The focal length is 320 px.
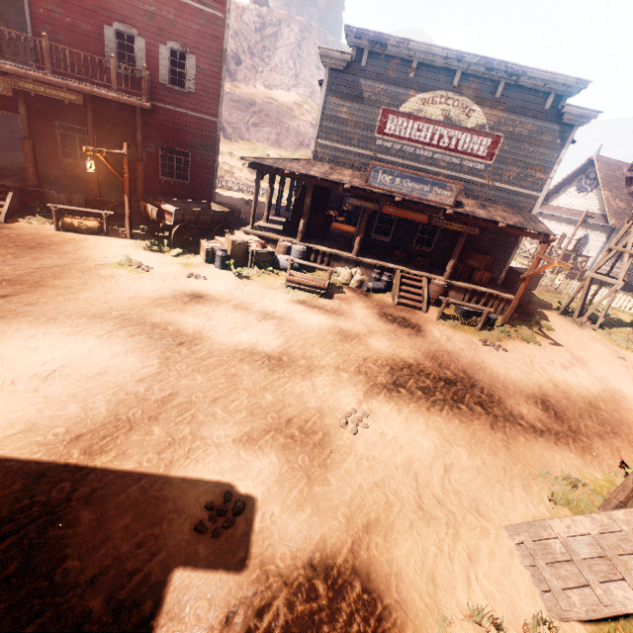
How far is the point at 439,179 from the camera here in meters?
11.8

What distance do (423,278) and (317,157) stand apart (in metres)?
7.00

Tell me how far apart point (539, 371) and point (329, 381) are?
7.23 meters

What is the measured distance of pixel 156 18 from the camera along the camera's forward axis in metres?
13.3

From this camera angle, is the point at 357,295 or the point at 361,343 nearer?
the point at 361,343

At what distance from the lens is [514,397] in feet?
26.7

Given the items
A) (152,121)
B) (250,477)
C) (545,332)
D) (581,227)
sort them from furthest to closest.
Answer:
(581,227)
(152,121)
(545,332)
(250,477)

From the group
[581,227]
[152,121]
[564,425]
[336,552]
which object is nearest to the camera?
[336,552]

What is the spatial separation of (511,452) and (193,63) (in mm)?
18796

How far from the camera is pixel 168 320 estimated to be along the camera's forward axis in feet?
25.4

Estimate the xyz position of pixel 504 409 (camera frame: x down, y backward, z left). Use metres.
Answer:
(2.22, -7.51, -4.47)

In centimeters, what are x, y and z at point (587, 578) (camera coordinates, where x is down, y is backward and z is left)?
(332, -401, -344)

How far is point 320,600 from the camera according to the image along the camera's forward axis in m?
3.43

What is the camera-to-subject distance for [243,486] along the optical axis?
173 inches

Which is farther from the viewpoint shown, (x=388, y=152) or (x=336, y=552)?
(x=388, y=152)

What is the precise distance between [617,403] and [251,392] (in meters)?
10.4

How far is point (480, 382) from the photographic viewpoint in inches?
331

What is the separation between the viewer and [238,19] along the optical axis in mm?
59188

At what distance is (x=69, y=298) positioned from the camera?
7688mm

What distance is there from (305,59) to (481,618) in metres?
84.4

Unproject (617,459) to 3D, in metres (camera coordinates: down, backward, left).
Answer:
(3.04, -6.74, -6.42)

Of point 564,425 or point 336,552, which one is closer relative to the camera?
point 336,552

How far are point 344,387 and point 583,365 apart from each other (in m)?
9.54
